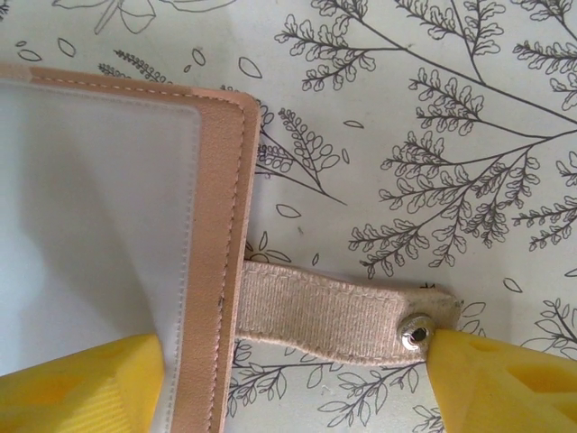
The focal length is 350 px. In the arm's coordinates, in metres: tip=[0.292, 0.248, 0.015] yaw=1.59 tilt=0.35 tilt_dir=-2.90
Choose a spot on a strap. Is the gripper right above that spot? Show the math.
Strap: at (339, 320)
Spot straight below the gripper: (296, 346)
Error right in the picture ≈ 0.012 m
Error up in the picture ≈ 0.008 m
Picture right, in the arm's axes = (cos(yaw), sin(yaw)) = (cos(1.59), sin(1.59)) = (-0.019, 1.000)
Picture up, in the arm's axes = (-sin(yaw), cos(yaw)) = (-1.000, -0.019)
Move = error right × picture right + error up × picture up = 0.012 × (-0.019, 1.000) + 0.008 × (-1.000, -0.019) = (-0.008, 0.012) m
Goal = tip + move = (0.292, 0.248) + (-0.008, 0.012) = (0.284, 0.260) m
Length of the move = √((-0.008)² + 0.012²) = 0.014 m
Lined up (within 0.02 m)? 0.014 < 0.02, so yes
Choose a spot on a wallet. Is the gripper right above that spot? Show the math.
Wallet: at (127, 175)
Spot straight below the gripper: (296, 346)
Error right in the picture ≈ -0.040 m
Error up in the picture ≈ 0.047 m
Picture right, in the arm's axes = (cos(yaw), sin(yaw)) = (cos(1.59), sin(1.59)) = (-0.019, 1.000)
Picture up, in the arm's axes = (-sin(yaw), cos(yaw)) = (-1.000, -0.019)
Move = error right × picture right + error up × picture up = -0.040 × (-0.019, 1.000) + 0.047 × (-1.000, -0.019) = (-0.046, -0.041) m
Goal = tip + move = (0.292, 0.248) + (-0.046, -0.041) = (0.246, 0.207) m
Length of the move = √((-0.046)² + (-0.041)²) = 0.062 m
Lined up (within 0.02 m)? 0.062 ≥ 0.02, so no
